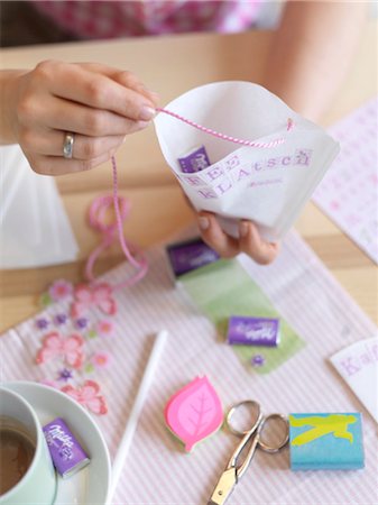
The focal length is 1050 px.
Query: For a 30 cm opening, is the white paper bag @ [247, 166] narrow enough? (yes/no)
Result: yes
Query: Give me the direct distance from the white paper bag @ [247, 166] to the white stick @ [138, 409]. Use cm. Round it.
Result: approximately 23 cm
